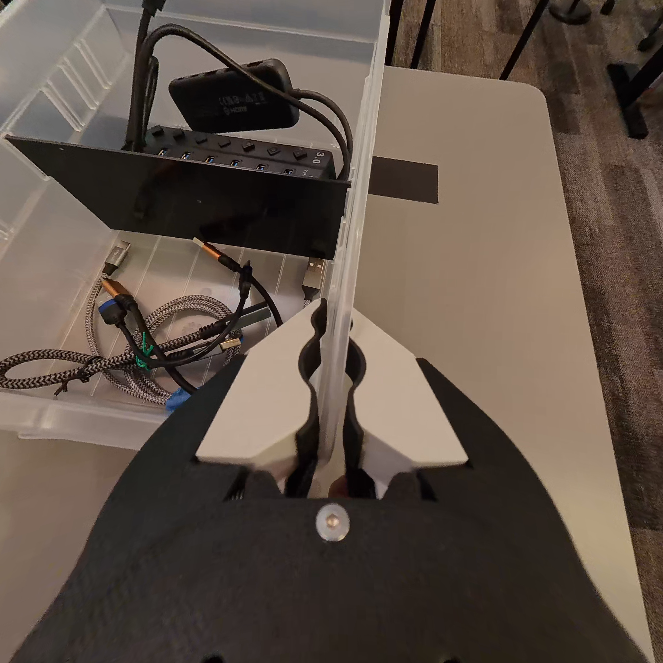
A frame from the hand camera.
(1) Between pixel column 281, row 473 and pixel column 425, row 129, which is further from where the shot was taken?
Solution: Pixel column 425, row 129
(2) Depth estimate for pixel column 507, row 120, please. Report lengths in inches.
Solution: 11.5 inches
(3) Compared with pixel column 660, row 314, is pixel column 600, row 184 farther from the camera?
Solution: Yep
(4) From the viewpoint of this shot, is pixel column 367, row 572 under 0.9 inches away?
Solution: Nope
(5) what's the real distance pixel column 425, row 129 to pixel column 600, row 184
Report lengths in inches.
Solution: 61.4 inches
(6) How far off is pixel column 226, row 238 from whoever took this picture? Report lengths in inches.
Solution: 8.4 inches
